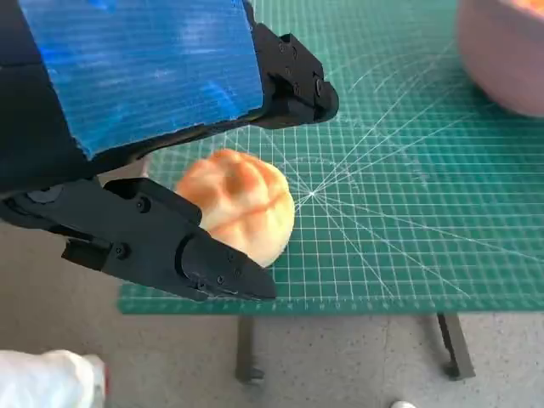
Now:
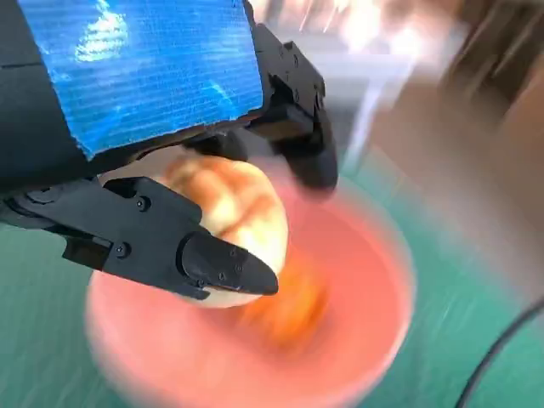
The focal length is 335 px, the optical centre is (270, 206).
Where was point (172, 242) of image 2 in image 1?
on the gripper
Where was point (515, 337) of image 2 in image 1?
out of view
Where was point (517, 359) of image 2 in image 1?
out of view
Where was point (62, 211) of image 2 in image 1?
on the gripper
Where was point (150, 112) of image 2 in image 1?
on the gripper
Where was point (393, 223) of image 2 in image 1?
out of view
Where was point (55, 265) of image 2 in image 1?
[336, 22]
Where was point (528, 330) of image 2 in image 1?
out of view
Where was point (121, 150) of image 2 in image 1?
on the gripper
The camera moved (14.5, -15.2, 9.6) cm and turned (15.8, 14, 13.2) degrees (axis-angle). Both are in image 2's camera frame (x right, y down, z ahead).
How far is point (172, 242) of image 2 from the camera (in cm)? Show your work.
Same point in image 1: it moves with the camera, so can't triangulate
Depth ≈ 8.9 cm
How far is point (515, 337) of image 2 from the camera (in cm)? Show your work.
Same point in image 1: out of view, so can't triangulate
Depth ≈ 28.5 cm
